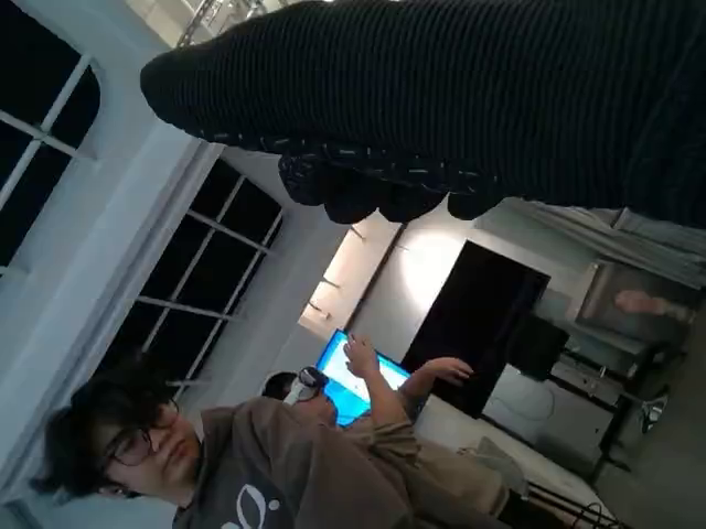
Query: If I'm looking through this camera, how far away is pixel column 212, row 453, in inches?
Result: Close to 25.7 in.
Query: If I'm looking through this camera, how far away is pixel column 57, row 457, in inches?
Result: Close to 24.4 in.
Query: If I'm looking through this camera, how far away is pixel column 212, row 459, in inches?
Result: Close to 25.6 in.
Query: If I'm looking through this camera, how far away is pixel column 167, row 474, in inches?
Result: Close to 25.6 in.
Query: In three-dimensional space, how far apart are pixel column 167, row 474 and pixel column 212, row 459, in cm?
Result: Roughly 7.1 cm in a straight line.
